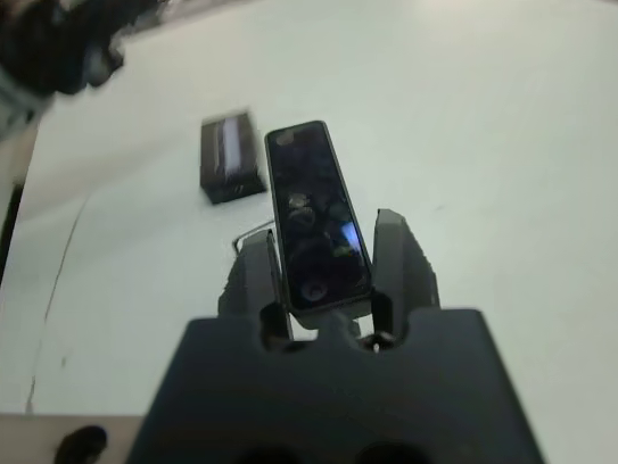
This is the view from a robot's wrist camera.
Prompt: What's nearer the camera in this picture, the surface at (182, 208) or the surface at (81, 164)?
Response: The surface at (182, 208) is closer.

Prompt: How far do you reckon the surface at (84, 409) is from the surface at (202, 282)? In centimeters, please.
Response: About 10.0 cm.

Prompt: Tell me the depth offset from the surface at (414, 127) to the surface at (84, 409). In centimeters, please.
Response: About -11.8 cm.

